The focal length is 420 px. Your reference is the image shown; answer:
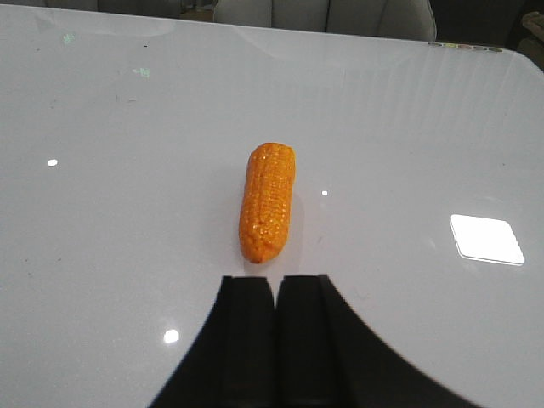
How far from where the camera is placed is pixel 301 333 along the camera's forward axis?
0.091 meters

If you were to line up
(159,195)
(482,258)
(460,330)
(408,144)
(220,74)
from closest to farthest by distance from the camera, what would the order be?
1. (460,330)
2. (482,258)
3. (159,195)
4. (408,144)
5. (220,74)

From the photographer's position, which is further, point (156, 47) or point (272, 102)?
point (156, 47)

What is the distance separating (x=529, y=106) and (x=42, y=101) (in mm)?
651

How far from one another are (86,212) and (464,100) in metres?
0.517

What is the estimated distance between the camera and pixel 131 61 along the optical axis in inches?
25.75

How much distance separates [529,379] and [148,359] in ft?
0.773

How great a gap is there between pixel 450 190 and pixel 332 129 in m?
0.157

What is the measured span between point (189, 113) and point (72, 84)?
0.181 m

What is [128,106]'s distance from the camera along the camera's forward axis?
20.79 inches

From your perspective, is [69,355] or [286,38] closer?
[69,355]

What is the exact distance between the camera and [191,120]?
0.509 m

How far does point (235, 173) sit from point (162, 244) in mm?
117

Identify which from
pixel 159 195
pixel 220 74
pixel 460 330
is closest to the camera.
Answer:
pixel 460 330

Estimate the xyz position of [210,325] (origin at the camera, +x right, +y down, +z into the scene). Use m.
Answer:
(-0.013, 0.029, 0.093)

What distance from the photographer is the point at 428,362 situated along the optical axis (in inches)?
10.48

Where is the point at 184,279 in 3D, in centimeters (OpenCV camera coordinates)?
(-6.3, 6.3, 30.8)

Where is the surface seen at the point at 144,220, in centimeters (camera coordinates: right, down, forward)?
(-10.6, 2.2, 35.7)

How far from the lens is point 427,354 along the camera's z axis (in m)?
0.271

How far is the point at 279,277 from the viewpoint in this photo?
31.5 cm

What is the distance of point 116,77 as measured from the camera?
1.974 feet

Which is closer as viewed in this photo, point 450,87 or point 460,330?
point 460,330

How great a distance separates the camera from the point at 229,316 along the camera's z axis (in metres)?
0.095
